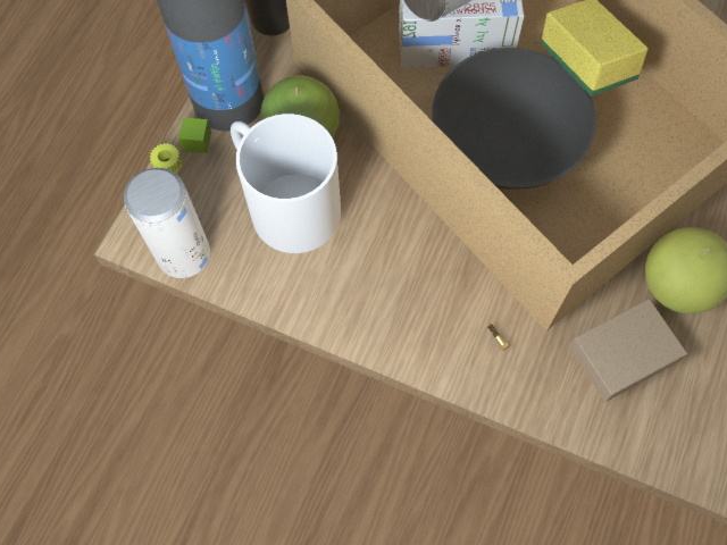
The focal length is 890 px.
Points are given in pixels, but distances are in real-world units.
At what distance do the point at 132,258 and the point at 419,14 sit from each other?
1.226 ft

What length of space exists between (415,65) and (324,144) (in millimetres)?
189

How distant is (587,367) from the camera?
0.82 m

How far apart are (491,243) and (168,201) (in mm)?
296

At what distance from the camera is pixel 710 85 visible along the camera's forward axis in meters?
0.89

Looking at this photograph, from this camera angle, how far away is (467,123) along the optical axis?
0.93 metres

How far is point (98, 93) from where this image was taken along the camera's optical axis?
1915mm

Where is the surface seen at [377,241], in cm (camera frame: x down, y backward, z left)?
(-3.1, -89.1, -1.4)

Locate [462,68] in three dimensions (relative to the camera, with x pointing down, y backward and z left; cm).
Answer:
(-21.0, -91.3, -10.2)

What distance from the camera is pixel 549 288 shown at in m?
0.79

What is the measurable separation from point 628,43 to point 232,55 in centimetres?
38.3

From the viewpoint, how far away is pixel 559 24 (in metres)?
0.88

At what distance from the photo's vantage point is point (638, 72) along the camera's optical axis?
34.74 inches

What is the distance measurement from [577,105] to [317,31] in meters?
0.27

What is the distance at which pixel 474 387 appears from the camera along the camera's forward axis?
83.2cm

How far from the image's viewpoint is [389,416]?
1638mm

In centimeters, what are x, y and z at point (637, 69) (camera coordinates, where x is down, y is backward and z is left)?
(-20.1, -87.9, -27.2)

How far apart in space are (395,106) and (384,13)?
0.23 metres
